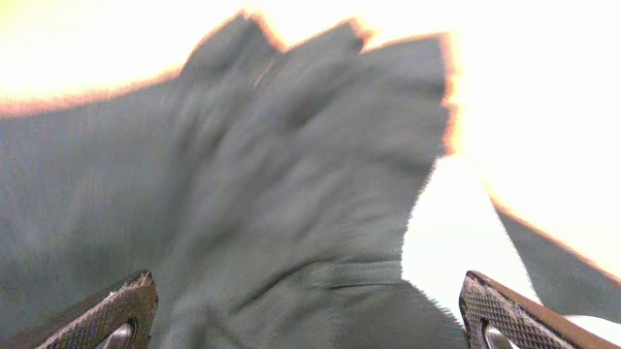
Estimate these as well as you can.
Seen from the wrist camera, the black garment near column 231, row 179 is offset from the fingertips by 0.044 m to the left.
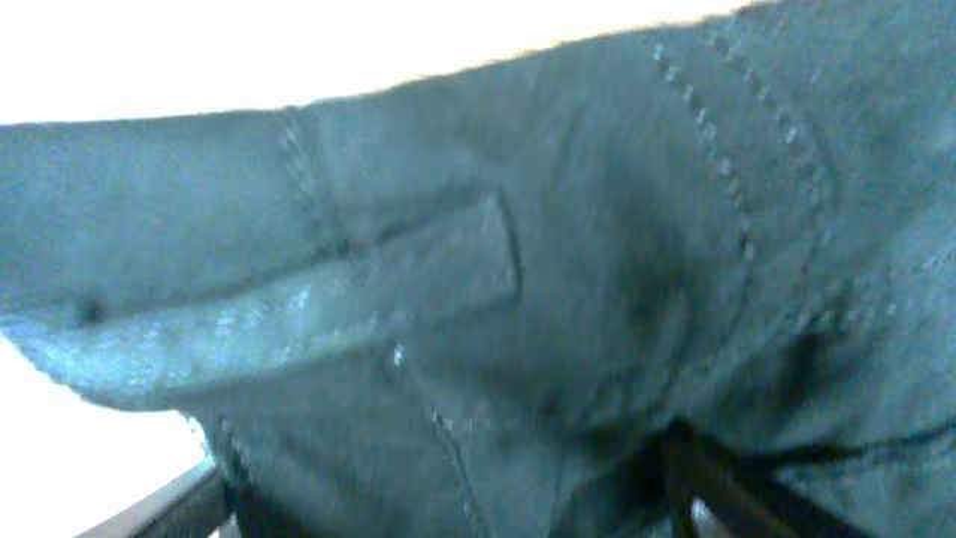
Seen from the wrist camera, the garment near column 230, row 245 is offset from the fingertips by 0.051 m to the left.
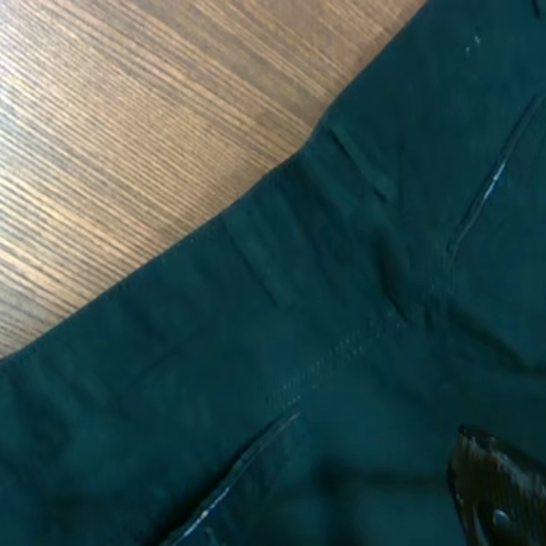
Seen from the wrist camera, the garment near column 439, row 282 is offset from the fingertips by 0.116 m to the right.
